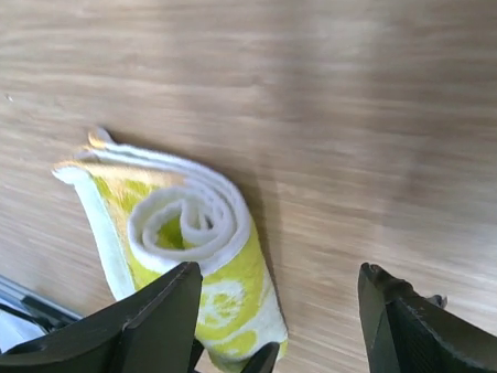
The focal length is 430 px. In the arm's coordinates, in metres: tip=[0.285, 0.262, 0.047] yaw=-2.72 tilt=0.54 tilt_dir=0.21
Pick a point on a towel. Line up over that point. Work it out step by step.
Towel: at (160, 210)
Where the gripper would land: (322, 210)
Offset right in the picture ≈ -0.067 m
Offset up in the picture ≈ -0.015 m
Picture right, in the arm's axes = (cos(yaw), sin(yaw)) = (cos(-2.72), sin(-2.72)) = (-0.912, -0.409)
Picture up, in the arm's axes = (-sin(yaw), cos(yaw)) = (0.409, -0.912)
Move = offset right × picture right + offset up × picture up = -0.067 × (-0.912, -0.409) + (-0.015) × (0.409, -0.912) = (0.055, 0.041) m
Goal = tip + move = (0.285, 0.262) + (0.055, 0.041) = (0.340, 0.303) m
Distance to move = √(0.055² + 0.041²) = 0.069 m
Already lined up (within 0.02 m)? 0.069 ≥ 0.02, so no
